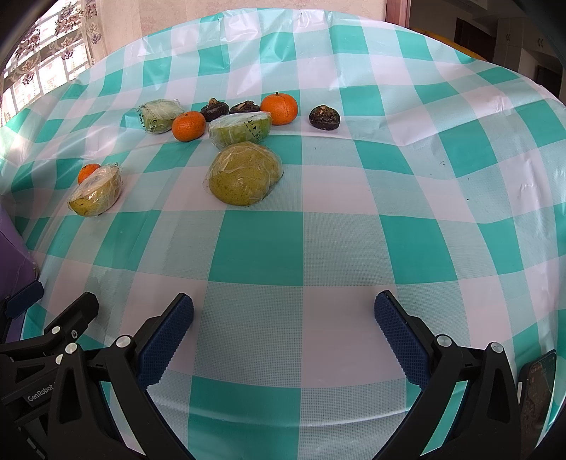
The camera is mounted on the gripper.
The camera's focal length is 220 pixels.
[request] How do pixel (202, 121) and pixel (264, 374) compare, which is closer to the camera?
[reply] pixel (264, 374)
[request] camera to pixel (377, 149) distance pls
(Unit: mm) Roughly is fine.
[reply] 207mm
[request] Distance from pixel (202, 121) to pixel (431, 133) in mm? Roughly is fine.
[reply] 264mm
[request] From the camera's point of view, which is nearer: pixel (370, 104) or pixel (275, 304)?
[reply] pixel (275, 304)
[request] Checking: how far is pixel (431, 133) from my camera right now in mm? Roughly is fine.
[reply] 188mm
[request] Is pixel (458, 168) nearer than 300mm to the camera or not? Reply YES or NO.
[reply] YES
